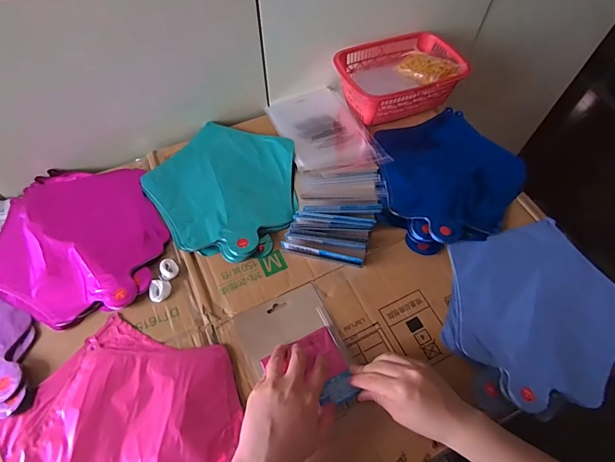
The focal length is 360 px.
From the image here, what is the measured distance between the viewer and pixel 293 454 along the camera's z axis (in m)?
0.343

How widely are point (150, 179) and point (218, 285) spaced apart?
0.715 ft

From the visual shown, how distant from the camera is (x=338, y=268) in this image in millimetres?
516

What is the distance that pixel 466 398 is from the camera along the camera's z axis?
1.480ft

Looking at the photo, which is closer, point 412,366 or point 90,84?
point 412,366

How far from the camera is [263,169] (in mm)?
595

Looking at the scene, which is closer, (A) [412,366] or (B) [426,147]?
(A) [412,366]

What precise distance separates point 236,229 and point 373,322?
0.756 feet

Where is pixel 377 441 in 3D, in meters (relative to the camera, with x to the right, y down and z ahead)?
(0.081, 0.241, 0.414)

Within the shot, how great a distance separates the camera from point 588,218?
176.3 centimetres

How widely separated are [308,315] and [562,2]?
1.033 meters

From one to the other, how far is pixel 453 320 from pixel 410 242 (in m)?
0.122

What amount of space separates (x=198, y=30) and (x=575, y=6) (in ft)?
3.052

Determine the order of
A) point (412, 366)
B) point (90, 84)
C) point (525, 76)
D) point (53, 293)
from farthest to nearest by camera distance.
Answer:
point (525, 76) > point (90, 84) > point (53, 293) > point (412, 366)

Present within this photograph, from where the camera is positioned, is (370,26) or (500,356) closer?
(500,356)

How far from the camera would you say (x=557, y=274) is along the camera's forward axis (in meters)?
0.515

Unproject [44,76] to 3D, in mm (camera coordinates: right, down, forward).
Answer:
(-373, -219, 520)

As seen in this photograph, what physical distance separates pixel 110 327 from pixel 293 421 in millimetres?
273

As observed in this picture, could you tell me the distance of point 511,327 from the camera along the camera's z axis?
478 mm

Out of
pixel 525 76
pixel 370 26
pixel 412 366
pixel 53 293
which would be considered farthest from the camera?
pixel 525 76

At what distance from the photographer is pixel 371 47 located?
26.62 inches

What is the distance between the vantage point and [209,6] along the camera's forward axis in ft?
1.954

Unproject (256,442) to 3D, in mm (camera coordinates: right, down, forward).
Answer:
(-48, 200, 341)
